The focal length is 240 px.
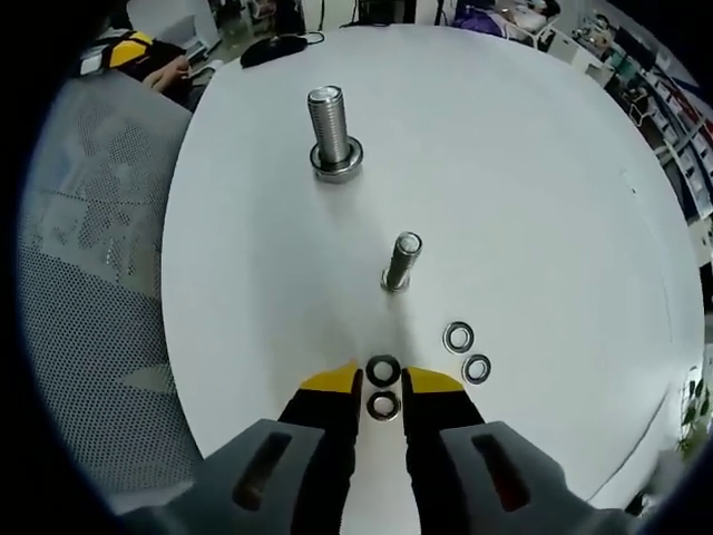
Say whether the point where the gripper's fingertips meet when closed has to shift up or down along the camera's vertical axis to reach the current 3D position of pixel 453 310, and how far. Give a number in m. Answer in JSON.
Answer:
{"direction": "up", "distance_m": 0.030}

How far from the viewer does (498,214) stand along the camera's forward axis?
150 mm

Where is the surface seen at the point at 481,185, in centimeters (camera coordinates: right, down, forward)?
(8.4, -6.2, 15.7)

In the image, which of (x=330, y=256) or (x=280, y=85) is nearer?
(x=330, y=256)

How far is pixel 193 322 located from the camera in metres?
0.130

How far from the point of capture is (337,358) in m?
0.126

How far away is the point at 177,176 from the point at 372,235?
0.217 metres

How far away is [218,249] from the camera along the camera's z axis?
0.476ft

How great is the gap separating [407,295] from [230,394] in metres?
0.132

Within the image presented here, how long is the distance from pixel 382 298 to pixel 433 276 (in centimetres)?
3.3

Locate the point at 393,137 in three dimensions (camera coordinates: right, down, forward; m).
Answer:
(0.019, -0.105, 0.170)

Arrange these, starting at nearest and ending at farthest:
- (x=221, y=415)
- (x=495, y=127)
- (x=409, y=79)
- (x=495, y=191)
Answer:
(x=221, y=415) < (x=495, y=191) < (x=495, y=127) < (x=409, y=79)

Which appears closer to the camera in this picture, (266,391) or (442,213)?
(266,391)

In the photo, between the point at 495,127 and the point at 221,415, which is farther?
the point at 495,127

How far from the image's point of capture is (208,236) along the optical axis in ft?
0.486

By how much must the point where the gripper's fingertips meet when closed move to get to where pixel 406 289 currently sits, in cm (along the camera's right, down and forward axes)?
(0.9, -4.3, 0.7)

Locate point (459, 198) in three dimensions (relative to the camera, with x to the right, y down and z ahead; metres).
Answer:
(0.063, -0.048, 0.153)

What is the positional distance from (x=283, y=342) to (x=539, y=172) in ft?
0.818

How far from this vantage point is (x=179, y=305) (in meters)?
0.133

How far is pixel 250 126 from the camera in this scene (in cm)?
18.2

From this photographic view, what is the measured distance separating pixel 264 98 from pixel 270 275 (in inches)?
8.37

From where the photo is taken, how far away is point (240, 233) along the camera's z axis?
14.8cm

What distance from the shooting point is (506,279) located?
5.40 inches

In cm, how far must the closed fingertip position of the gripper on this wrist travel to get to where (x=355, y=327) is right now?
2.9

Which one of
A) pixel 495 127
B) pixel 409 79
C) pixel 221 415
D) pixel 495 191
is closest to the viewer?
pixel 221 415

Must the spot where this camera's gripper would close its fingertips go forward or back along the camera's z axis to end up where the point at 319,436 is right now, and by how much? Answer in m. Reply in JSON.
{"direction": "back", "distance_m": 0.072}

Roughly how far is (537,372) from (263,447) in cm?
16.2
